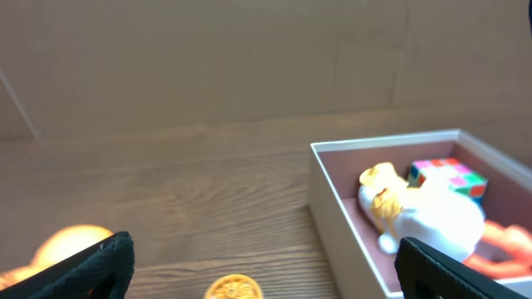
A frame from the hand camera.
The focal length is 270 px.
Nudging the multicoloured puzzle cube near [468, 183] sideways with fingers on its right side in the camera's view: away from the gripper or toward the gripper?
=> Toward the gripper
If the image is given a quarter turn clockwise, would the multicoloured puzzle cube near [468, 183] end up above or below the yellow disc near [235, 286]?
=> Below
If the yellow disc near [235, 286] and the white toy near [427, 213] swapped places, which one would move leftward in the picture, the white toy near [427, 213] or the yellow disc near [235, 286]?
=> The white toy
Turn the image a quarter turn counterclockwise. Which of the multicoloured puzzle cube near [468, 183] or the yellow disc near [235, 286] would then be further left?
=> The multicoloured puzzle cube
